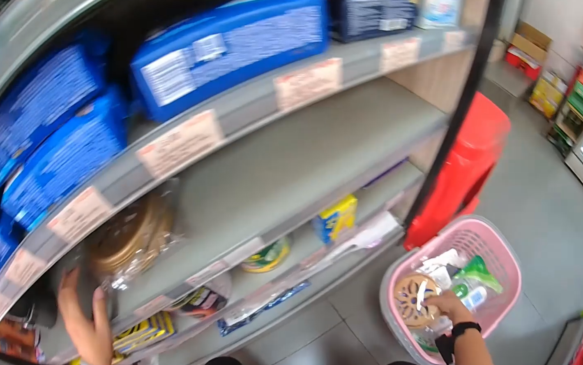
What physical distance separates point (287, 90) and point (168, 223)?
0.796 feet

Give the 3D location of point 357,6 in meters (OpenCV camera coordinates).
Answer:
(0.056, -0.163, 0.185)

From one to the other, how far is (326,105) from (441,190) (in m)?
0.39

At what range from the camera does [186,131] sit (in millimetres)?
154

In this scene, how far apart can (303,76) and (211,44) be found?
0.07m

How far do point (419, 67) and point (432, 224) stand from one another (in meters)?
0.48

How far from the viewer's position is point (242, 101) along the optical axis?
165mm

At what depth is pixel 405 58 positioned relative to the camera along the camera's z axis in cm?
21.7

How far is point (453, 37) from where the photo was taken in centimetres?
23.0

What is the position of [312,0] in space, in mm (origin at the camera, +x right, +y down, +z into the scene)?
(13, -137, 154)

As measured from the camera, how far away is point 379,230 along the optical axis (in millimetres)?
628

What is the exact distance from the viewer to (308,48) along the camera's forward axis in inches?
7.29

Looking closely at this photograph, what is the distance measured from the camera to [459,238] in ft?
2.12

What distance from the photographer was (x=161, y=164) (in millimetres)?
158

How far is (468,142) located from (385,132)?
27.2 cm

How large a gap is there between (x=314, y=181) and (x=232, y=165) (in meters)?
0.12

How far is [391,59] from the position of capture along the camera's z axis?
20.9 cm

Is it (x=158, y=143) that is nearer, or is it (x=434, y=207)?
(x=158, y=143)

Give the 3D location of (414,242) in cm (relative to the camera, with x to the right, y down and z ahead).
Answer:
(40.0, 19.4, 74.3)
